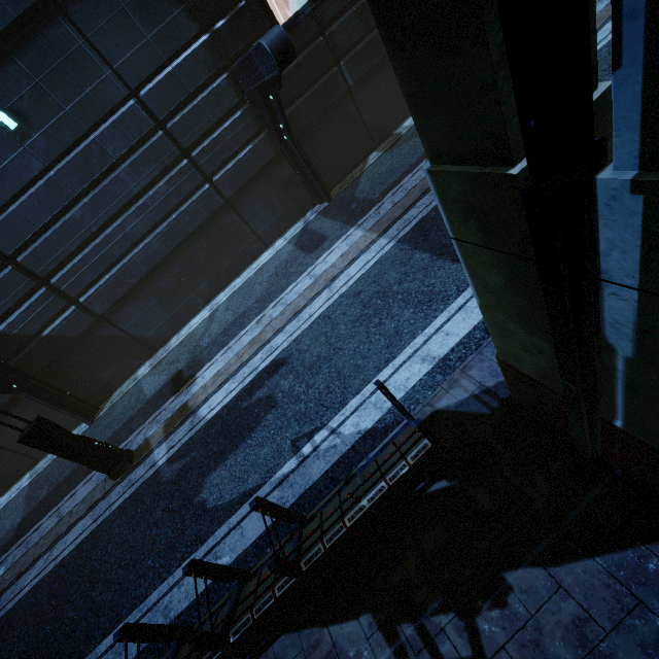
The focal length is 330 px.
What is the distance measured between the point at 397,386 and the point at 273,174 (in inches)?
383

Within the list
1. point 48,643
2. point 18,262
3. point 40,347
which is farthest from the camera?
point 40,347

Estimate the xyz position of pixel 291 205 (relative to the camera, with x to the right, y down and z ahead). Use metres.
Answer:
(-1.46, -4.84, 12.84)

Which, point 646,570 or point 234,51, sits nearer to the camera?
point 646,570

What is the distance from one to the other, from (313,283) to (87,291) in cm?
776

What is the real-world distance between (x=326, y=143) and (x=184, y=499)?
485 inches

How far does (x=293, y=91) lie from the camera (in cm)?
1106

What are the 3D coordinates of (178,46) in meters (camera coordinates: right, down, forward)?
(-4.35, -8.15, 9.50)

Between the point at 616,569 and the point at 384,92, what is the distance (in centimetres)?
1480

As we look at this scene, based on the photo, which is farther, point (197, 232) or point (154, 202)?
point (197, 232)

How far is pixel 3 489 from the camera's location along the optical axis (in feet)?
41.1

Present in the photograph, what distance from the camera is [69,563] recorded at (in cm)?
781

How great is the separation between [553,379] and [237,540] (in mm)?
5503

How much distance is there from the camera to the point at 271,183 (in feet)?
40.0

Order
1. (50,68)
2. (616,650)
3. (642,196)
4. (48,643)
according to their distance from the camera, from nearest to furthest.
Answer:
(642,196) < (616,650) < (48,643) < (50,68)

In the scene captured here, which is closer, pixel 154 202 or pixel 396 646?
pixel 396 646

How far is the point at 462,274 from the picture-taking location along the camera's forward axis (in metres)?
6.58

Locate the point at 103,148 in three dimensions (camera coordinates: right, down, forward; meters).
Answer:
(-6.55, -5.24, 9.55)

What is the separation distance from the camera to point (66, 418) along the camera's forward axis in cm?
1246

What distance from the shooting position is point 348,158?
514 inches

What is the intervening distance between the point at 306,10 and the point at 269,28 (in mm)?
1526

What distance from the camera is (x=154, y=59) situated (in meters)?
9.39

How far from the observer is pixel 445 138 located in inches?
80.5
